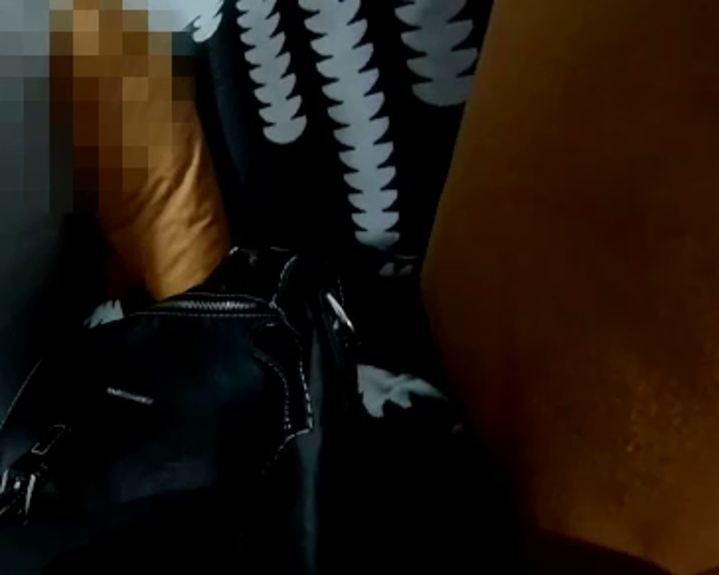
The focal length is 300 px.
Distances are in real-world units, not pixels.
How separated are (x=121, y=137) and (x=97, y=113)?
3.0 cm

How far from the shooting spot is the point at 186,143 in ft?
0.76

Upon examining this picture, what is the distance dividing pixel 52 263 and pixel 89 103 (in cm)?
14.8

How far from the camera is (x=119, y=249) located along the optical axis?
0.799ft

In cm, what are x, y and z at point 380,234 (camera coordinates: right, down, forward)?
(1.8, -4.5, 26.2)

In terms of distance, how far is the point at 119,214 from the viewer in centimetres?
22.3

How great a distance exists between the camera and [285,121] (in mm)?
238

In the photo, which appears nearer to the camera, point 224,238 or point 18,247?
point 18,247

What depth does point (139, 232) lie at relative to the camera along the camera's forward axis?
0.23 metres

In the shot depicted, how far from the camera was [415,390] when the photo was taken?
0.504 feet

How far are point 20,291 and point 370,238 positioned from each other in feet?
1.02

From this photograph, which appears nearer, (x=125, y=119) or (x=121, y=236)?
(x=125, y=119)

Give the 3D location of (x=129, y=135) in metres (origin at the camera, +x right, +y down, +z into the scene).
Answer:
(-0.181, -0.138, 0.196)

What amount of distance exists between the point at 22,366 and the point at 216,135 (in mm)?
297

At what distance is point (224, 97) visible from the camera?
24.4cm

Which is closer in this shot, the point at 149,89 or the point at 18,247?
the point at 18,247

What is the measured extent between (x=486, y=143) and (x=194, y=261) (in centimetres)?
25.0

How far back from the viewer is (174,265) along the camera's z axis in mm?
247

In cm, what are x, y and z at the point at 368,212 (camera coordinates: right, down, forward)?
(0.8, -6.2, 25.5)

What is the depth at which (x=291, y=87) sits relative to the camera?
0.22 m

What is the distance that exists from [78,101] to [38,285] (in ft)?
0.55
